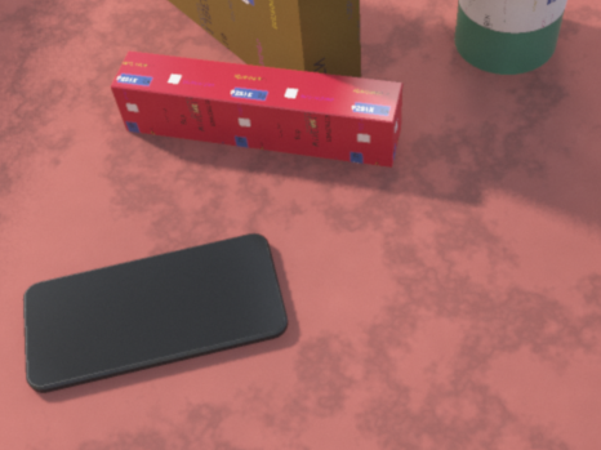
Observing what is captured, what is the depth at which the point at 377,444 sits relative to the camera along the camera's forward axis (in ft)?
1.478

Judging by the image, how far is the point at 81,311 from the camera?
506 millimetres

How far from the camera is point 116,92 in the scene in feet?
1.867

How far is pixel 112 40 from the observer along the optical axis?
26.09 inches

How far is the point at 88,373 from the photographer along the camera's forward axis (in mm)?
481

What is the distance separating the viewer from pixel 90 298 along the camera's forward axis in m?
0.511

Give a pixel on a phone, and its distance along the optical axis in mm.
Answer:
(151, 312), 502 mm

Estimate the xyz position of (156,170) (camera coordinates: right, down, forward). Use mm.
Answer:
(-102, -38, 579)

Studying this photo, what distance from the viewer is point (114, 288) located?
1.687 feet

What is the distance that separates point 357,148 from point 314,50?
7.2 cm

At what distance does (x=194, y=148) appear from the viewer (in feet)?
1.930

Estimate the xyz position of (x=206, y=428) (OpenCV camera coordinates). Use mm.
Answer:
(-53, 116, 463)

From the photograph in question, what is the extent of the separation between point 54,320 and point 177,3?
29.7cm

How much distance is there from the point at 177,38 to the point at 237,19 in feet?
0.258
